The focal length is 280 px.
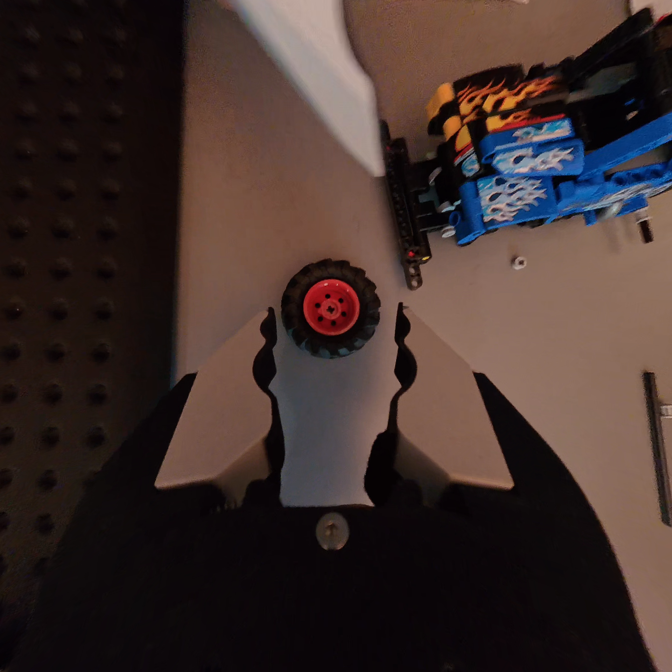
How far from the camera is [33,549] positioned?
0.461ft

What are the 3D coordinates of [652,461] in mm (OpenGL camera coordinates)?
(201, -80, -179)

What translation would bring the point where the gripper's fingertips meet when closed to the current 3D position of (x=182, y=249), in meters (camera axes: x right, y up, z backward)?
(-0.095, 0.039, -0.021)

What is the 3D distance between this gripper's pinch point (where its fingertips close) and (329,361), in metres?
0.038

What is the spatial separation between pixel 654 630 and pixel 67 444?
357 mm

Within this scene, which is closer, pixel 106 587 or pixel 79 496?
pixel 106 587

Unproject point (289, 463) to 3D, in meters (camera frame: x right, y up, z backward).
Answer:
(-0.028, -0.077, -0.170)

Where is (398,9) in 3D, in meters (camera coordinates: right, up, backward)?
(0.042, 0.218, -0.189)

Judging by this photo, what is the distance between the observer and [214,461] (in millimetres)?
64

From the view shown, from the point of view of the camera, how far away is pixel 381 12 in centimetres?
18.8

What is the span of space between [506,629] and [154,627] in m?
0.049

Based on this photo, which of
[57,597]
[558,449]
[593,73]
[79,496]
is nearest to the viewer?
[57,597]

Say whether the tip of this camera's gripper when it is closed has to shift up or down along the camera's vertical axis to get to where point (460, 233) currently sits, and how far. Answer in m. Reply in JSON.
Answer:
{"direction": "up", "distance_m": 0.036}

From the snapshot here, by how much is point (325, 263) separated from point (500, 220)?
0.086m

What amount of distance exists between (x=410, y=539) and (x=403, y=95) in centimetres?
24.0

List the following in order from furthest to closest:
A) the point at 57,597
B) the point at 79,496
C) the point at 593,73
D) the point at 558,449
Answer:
the point at 558,449
the point at 79,496
the point at 593,73
the point at 57,597

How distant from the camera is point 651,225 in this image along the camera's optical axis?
0.189 metres

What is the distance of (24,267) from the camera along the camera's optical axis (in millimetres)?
148

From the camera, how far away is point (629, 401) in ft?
0.594

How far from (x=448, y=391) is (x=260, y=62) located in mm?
232

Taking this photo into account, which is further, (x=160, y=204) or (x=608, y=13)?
(x=608, y=13)

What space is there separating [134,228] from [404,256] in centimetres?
15.0

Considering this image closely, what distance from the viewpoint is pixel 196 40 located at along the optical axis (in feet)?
0.594

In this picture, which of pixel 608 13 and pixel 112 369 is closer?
pixel 112 369

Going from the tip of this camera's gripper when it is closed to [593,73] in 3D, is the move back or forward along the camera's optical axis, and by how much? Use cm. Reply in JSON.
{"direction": "back", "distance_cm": 3.1}

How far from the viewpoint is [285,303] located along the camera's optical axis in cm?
15.4

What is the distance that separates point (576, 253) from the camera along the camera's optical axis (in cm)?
18.5
